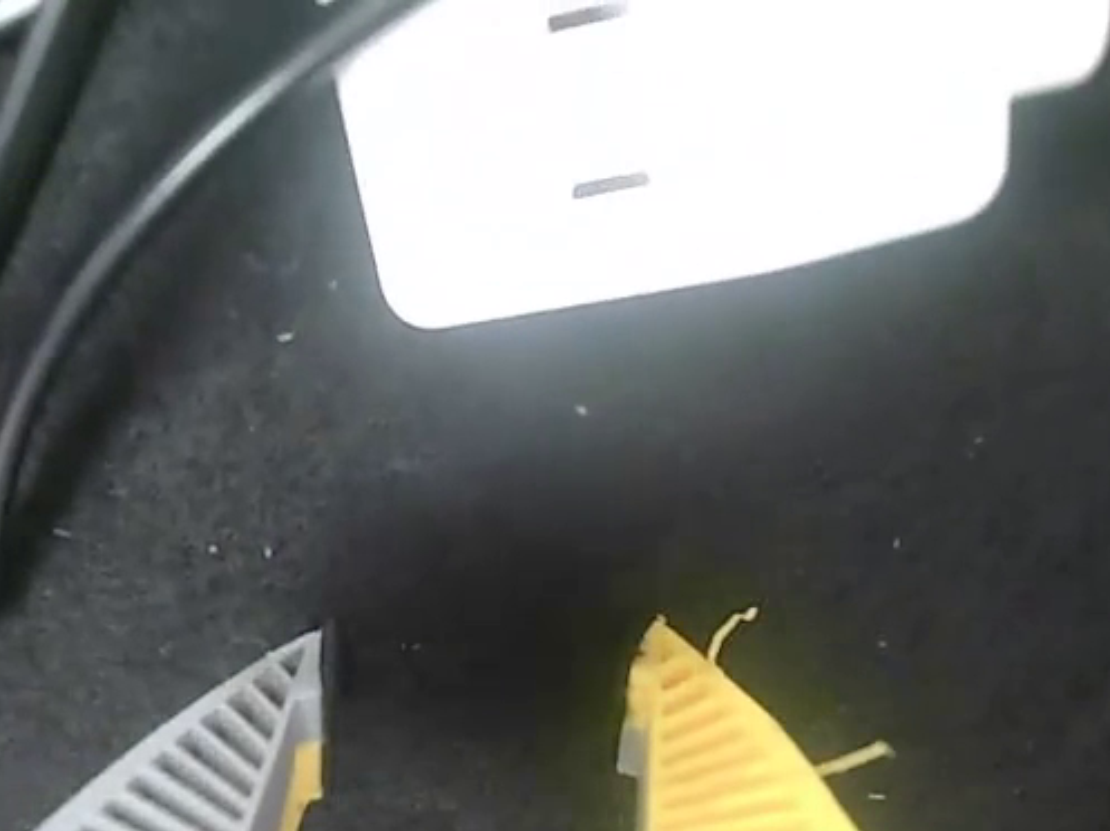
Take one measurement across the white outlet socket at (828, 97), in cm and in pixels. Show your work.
Physical size ≈ 5.7 cm
Edges: (356, 179), (1104, 50)
Size in pixels = √((1104 − 356)² + (179 − 50)²) = 759 px
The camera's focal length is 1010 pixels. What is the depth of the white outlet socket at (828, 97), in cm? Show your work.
Depth = focal length × physical size ÷ size in pixels = 1010 × 5.7 ÷ 759 = 7.6 cm
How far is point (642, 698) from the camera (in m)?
0.11
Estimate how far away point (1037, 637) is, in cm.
12.4
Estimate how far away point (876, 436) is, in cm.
11.3
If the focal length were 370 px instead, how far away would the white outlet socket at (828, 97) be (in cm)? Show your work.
Depth = focal length × physical size ÷ size in pixels = 370 × 5.7 ÷ 759 = 2.8 cm
